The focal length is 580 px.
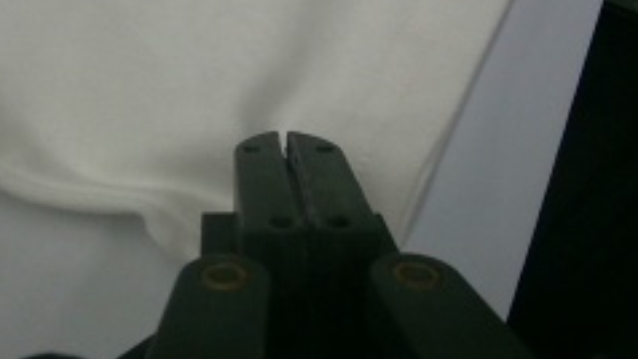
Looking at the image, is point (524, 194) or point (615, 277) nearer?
point (524, 194)

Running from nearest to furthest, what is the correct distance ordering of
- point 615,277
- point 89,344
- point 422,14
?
point 89,344, point 422,14, point 615,277

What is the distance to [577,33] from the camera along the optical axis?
143 millimetres

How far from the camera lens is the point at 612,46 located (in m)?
0.234

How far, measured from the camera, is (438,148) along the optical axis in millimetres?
127

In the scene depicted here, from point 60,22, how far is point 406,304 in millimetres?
85

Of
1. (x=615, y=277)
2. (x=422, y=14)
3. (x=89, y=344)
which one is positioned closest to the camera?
(x=89, y=344)

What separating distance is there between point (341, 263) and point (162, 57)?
0.058 m

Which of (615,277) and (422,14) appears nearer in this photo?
(422,14)

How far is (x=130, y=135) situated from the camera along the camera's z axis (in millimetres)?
102

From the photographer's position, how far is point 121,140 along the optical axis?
101 mm

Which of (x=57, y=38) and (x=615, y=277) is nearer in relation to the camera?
(x=57, y=38)

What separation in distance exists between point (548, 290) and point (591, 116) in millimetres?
65

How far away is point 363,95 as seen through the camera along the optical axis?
11.1cm

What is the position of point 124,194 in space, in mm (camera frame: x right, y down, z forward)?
(-33, 3, 95)

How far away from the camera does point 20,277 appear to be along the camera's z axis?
4.15 inches

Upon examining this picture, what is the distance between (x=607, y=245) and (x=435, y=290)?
159 millimetres

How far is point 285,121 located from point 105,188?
35 millimetres

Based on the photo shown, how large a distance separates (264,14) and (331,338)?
2.62 inches

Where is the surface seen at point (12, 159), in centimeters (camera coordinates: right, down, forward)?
(-5.3, -0.3, 9.3)

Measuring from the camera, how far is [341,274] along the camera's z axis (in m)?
0.078

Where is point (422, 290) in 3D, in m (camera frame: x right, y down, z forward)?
(0.011, 0.013, 0.070)

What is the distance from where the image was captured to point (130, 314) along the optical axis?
92 mm
